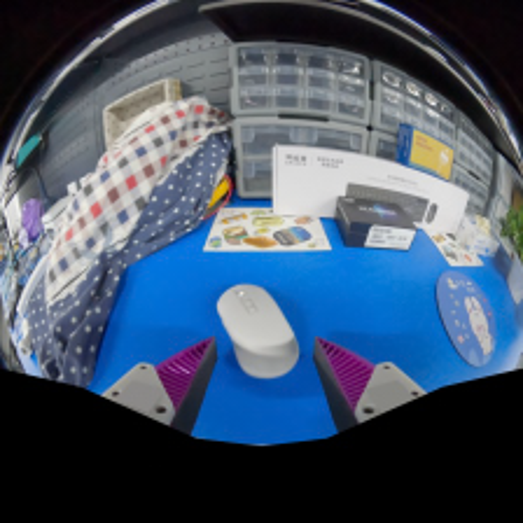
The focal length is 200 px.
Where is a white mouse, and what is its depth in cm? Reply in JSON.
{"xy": [265, 346], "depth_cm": 17.8}
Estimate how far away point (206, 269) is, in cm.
29.4
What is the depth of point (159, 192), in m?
0.294
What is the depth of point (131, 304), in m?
0.242
